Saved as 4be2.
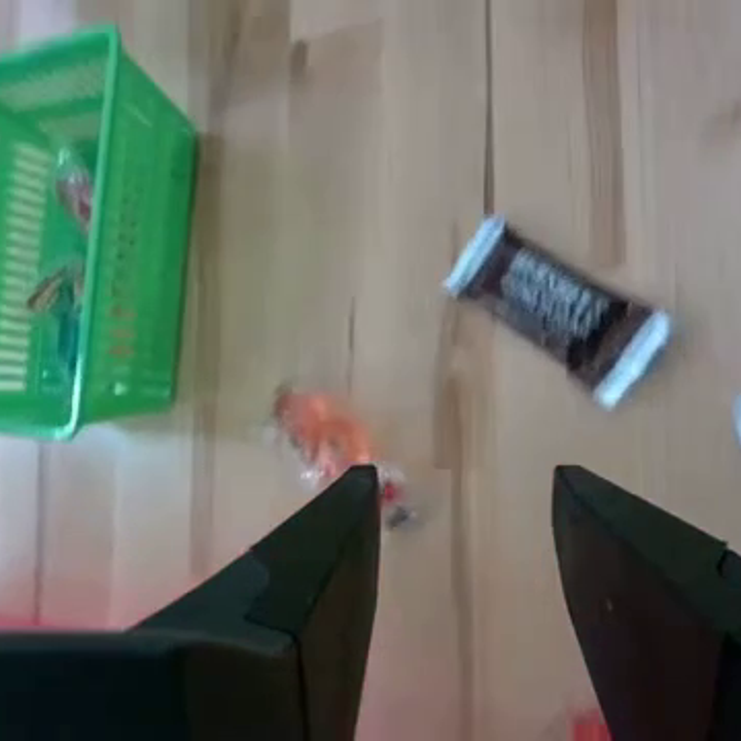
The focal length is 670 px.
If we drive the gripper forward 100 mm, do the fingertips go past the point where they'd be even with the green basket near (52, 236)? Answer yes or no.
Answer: no
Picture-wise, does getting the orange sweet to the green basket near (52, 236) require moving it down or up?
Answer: up
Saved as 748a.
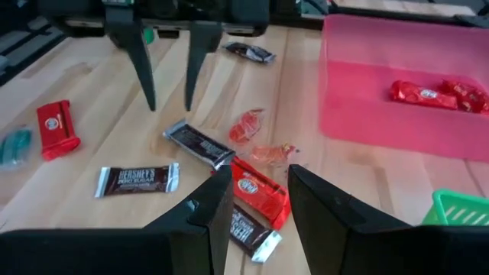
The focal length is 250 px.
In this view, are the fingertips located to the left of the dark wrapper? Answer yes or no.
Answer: no
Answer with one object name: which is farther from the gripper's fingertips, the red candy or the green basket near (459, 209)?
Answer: red candy
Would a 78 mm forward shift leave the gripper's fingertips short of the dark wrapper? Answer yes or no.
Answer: yes
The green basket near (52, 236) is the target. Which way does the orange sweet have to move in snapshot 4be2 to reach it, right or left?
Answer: left
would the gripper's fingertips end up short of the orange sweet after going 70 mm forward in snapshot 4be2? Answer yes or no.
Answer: yes
